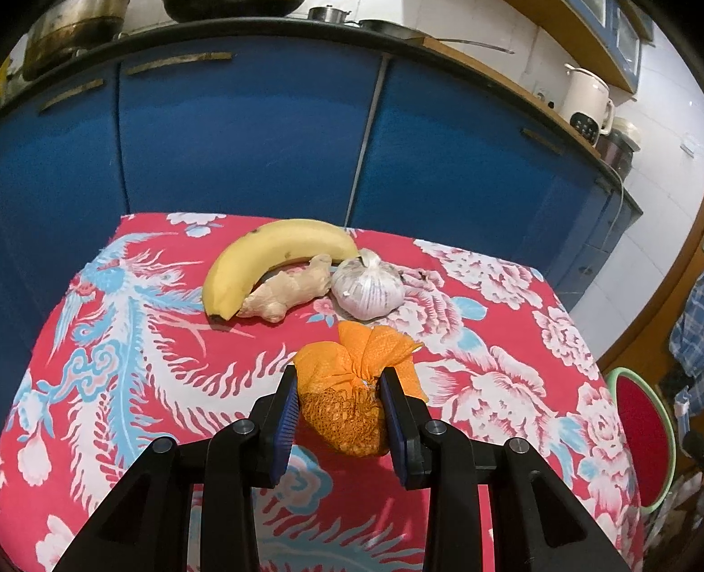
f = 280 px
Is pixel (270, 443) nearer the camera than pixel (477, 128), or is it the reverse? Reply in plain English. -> Between pixel (270, 443) and pixel (477, 128), the one that comes first in depth is pixel (270, 443).
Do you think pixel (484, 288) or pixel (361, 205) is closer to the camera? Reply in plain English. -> Of pixel (484, 288) and pixel (361, 205), the one in front from the camera's view is pixel (484, 288).
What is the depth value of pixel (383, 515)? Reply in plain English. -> In this image, the depth of pixel (383, 515) is roughly 10.4 cm.
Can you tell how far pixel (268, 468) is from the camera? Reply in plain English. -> The distance from the camera to pixel (268, 468) is 5.9 cm.
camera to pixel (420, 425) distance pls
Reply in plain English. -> Pixel (420, 425) has a depth from the camera of 7.7 cm.
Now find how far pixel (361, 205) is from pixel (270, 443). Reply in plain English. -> The direct distance between pixel (270, 443) and pixel (361, 205) works out to 42.9 cm.
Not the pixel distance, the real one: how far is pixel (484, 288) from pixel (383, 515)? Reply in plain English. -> A straight line from pixel (484, 288) to pixel (383, 515) would be 24.4 cm long.
